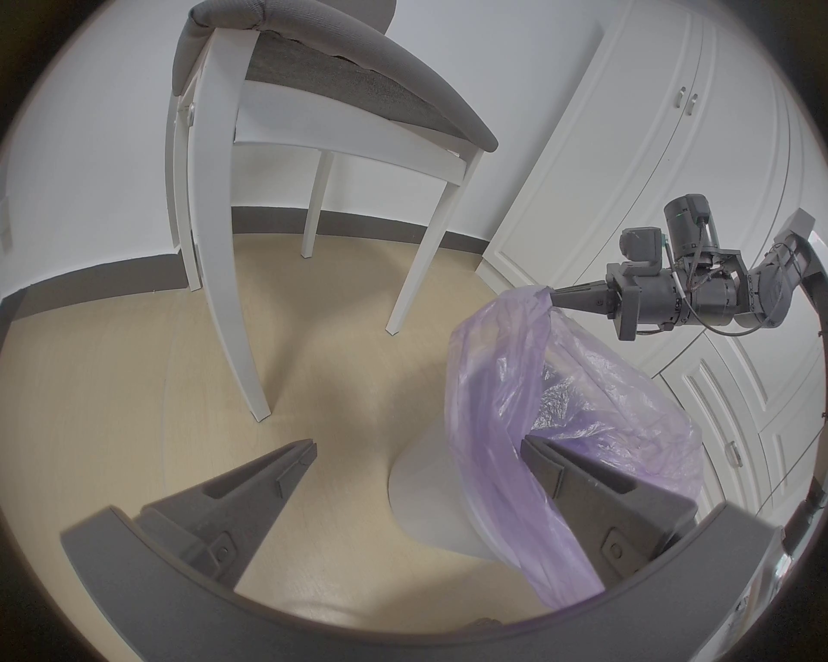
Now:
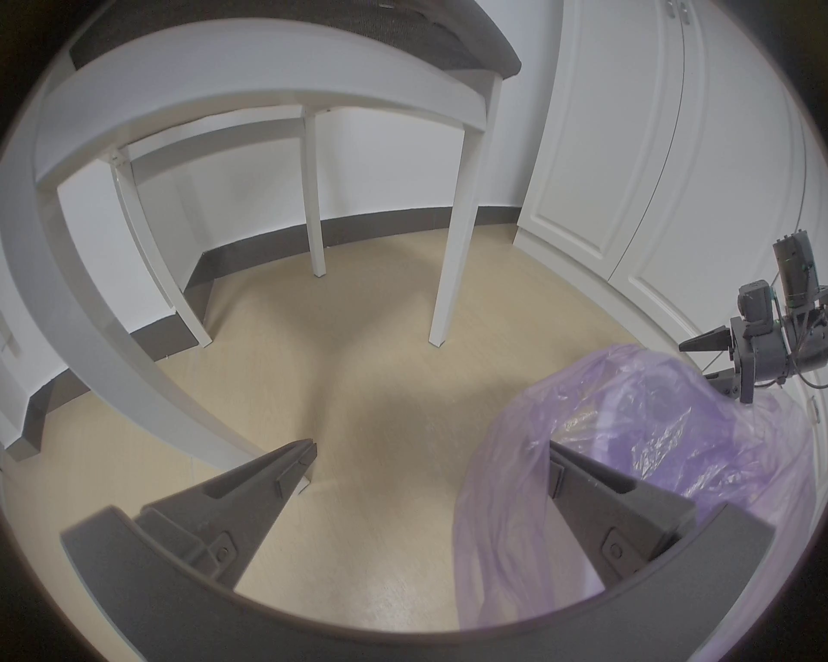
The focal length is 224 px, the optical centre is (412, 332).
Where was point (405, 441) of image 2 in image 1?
[353, 396]
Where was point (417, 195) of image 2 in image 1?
[404, 211]
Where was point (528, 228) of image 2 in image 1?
[490, 261]
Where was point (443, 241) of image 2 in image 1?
[413, 254]
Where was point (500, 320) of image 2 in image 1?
[446, 328]
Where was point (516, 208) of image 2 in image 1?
[485, 242]
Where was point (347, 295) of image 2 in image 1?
[326, 278]
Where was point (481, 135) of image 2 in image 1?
[457, 188]
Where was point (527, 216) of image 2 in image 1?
[491, 251]
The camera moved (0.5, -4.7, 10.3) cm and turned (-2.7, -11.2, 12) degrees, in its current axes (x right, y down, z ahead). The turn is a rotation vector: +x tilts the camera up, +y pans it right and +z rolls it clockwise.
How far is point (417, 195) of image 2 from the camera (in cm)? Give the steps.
Same point in image 1: (404, 211)
Lens distortion: too large to triangulate
Estimated depth ~ 72.3 cm
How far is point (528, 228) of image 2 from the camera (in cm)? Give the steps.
Same point in image 1: (490, 261)
Lens distortion: too large to triangulate
Estimated depth ~ 73.0 cm
